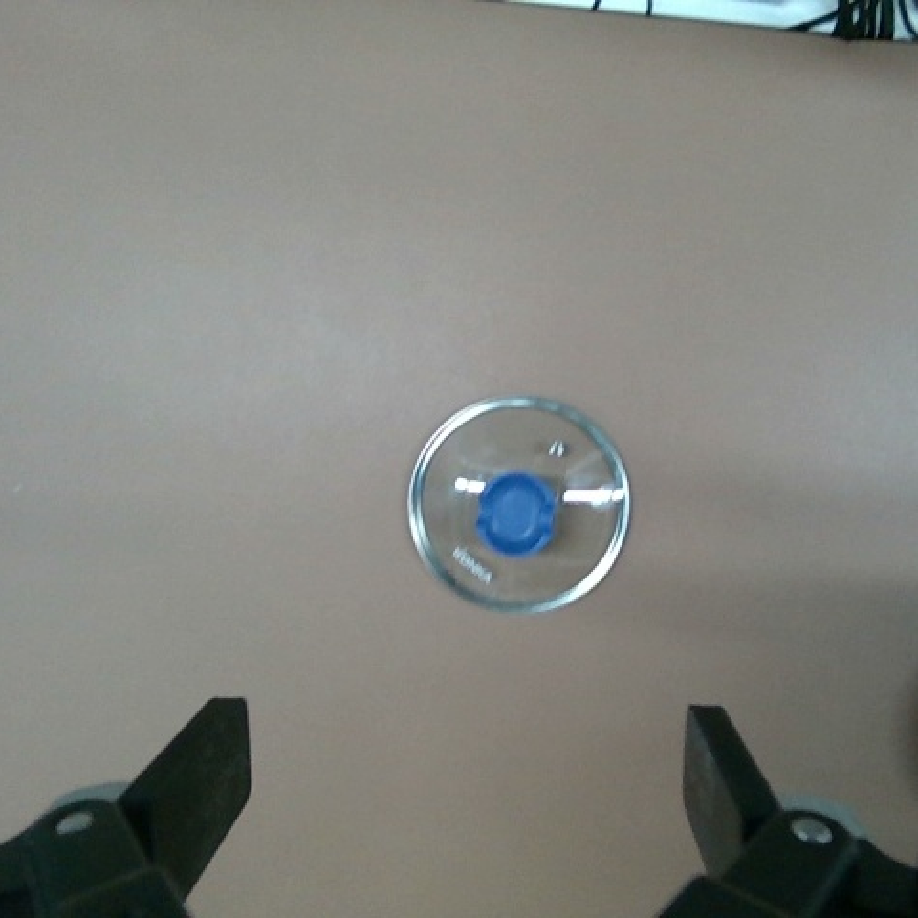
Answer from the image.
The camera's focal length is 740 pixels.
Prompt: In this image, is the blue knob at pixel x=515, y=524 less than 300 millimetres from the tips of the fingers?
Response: No

